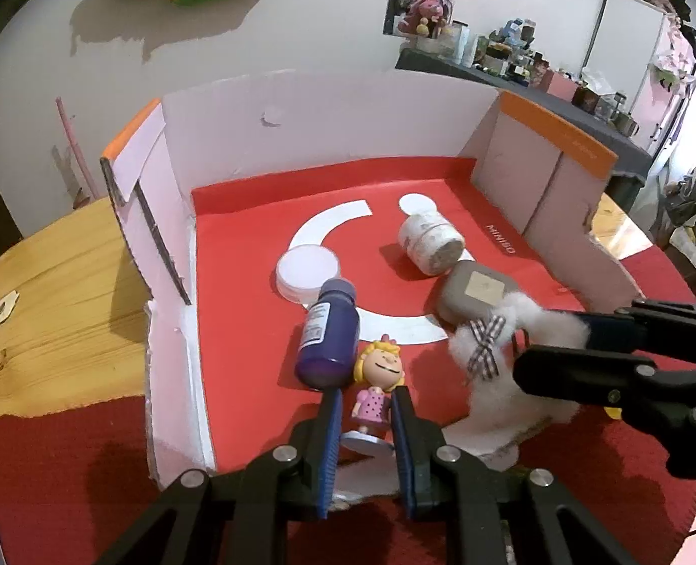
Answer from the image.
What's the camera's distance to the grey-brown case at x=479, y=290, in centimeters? About 16.8 centimeters
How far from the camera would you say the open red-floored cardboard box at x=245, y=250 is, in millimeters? About 206 millimeters
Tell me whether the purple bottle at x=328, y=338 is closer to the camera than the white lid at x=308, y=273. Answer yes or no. Yes
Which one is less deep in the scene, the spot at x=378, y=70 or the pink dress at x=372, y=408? The pink dress at x=372, y=408
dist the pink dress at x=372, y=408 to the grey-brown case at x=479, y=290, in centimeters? About 10.0 centimeters
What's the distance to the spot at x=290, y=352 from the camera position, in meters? About 0.156 meters
